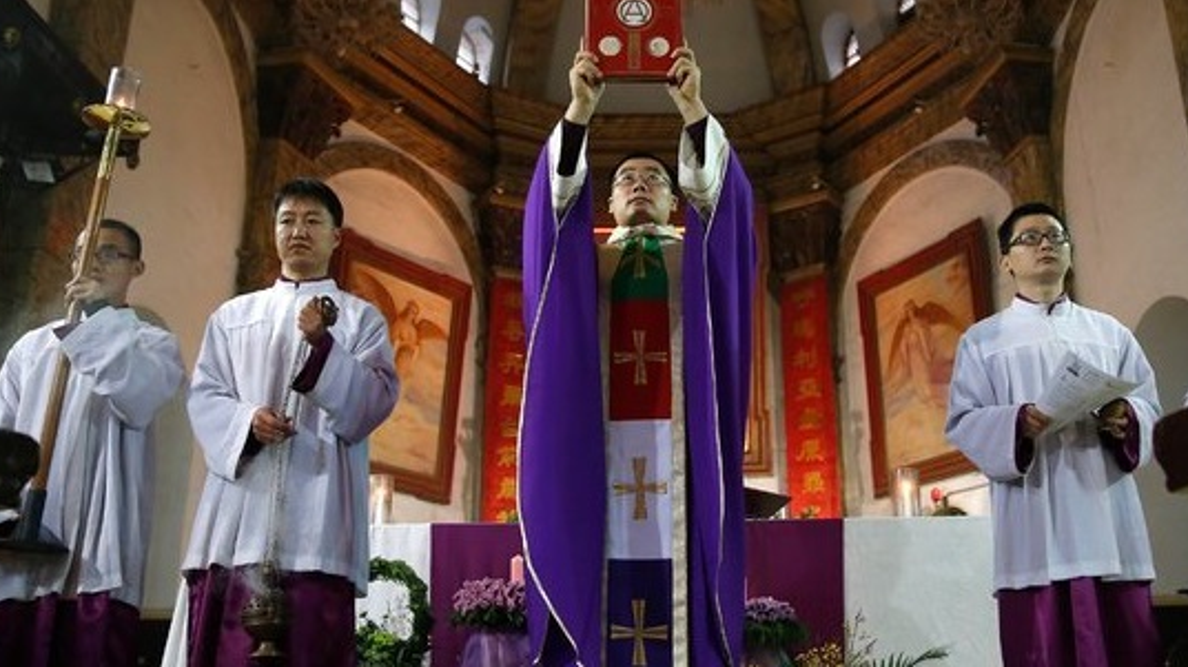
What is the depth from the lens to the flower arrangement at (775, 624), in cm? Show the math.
Opposite edges: (744, 630), (805, 630)
True size parallel to the image plane ≈ 22.2 cm
Size in the image = 805 - 744 = 61 px
Focal length ≈ 1220 px
Depth = focal length · true size / size in the image = 1220 · 22.2 / 61 = 444.0 cm
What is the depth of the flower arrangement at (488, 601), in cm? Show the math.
Opposite edges: (451, 604), (526, 604)
True size parallel to the image plane ≈ 26.3 cm
Size in the image = 526 - 451 = 75 px
Depth = focal length · true size / size in the image = 1220 · 26.3 / 75 = 427.8 cm
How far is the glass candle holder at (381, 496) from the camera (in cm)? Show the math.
Opposite edges: (381, 472), (381, 525)
True size parallel to the image plane ≈ 35.1 cm
Size in the image = 525 - 472 = 53 px
Depth = focal length · true size / size in the image = 1220 · 35.1 / 53 = 808.0 cm
